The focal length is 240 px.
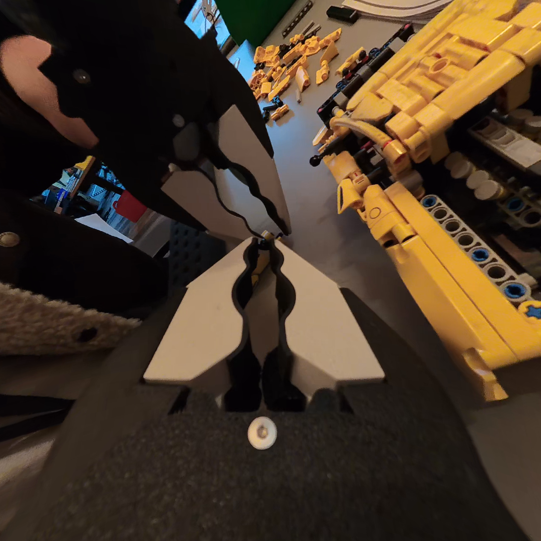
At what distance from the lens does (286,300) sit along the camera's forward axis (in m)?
0.106

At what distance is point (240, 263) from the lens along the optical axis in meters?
0.110

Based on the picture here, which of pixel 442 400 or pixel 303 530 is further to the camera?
pixel 442 400

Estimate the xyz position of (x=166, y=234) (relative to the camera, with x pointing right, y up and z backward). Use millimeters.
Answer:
(-210, 74, -484)

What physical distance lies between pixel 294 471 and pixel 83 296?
0.988 feet

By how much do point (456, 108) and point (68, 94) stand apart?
6.47 inches

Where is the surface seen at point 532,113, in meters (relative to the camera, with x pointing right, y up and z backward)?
(0.108, 0.065, -0.100)

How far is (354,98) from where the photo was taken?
13.0 centimetres

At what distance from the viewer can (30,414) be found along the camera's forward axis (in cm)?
17.8

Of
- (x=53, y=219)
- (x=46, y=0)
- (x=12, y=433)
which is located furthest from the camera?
(x=53, y=219)

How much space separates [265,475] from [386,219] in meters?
0.112

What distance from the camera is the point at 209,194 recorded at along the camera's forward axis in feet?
0.506

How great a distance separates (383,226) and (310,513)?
0.110m

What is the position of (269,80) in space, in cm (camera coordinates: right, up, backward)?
(-0.3, 29.1, -36.3)

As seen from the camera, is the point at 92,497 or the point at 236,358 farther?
the point at 236,358

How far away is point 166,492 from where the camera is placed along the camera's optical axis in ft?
0.139

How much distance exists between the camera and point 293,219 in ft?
0.747

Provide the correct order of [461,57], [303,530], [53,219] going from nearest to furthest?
1. [303,530]
2. [461,57]
3. [53,219]

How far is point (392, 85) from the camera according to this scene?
11.6 cm

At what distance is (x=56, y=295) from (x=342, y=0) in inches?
19.28

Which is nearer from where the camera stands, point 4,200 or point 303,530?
point 303,530

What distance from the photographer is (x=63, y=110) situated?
0.108 metres

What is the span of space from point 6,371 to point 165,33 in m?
0.254
